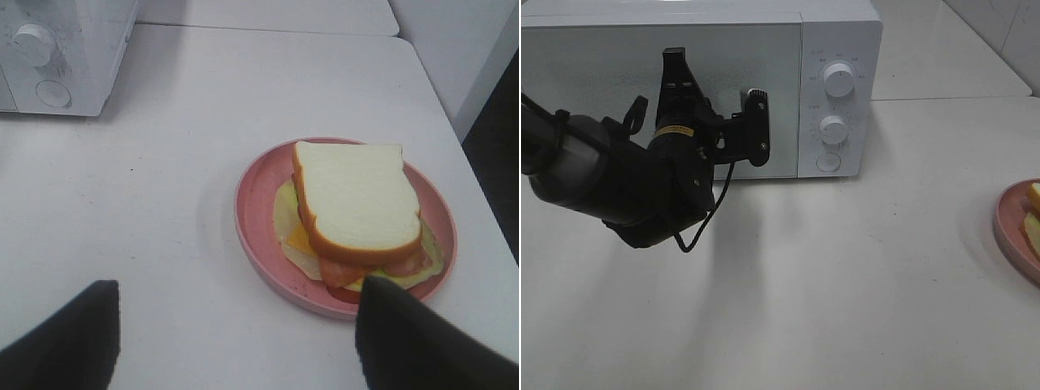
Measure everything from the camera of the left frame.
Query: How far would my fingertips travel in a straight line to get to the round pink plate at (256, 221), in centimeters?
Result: 31.6cm.
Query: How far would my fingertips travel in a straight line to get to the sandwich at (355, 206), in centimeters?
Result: 29.6cm.
